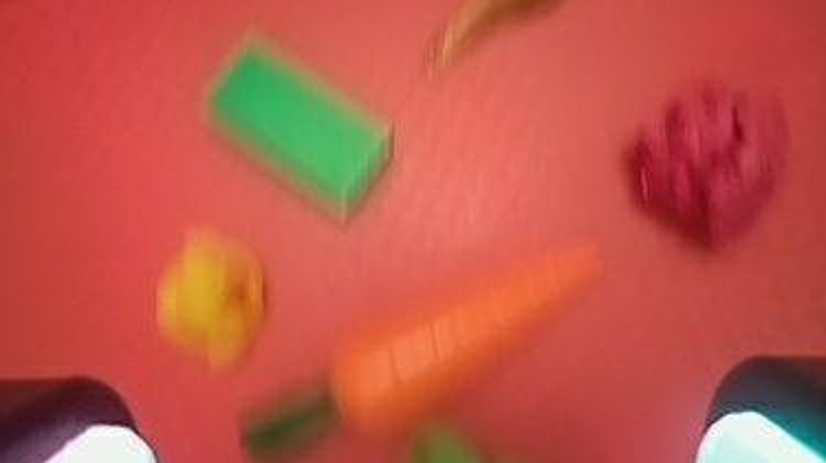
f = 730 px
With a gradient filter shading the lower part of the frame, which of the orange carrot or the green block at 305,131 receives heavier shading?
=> the orange carrot
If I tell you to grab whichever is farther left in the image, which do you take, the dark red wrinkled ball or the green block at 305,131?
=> the green block
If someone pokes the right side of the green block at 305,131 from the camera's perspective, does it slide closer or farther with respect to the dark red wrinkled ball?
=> farther
